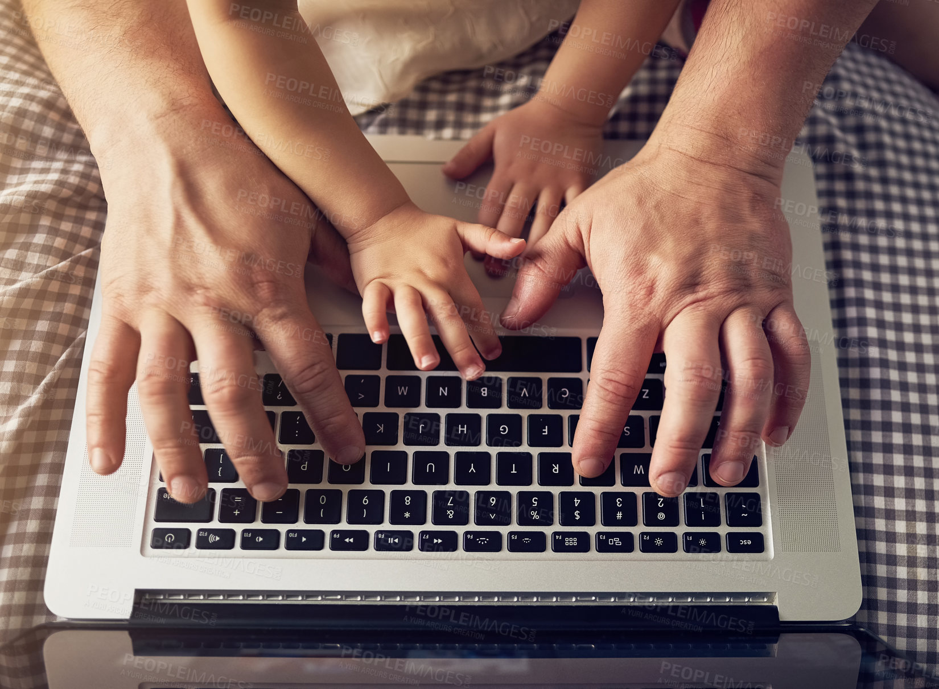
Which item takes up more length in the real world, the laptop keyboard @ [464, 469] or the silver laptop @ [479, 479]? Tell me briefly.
Probably the silver laptop.
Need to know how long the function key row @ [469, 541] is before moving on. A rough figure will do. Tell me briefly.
It's 11 inches long.
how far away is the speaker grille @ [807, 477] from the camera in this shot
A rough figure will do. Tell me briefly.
It's roughly 13 inches from the lens.
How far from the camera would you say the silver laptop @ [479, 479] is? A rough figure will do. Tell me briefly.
13 inches from the camera.
